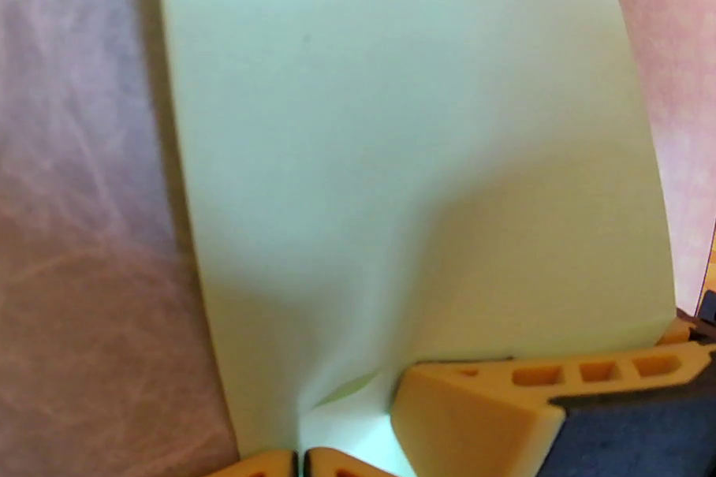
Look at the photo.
Tell me the end-effector-frame translation to the sheet at column 382, row 87. [mm] -> 22 mm to the right; 60 mm up; 20 mm forward
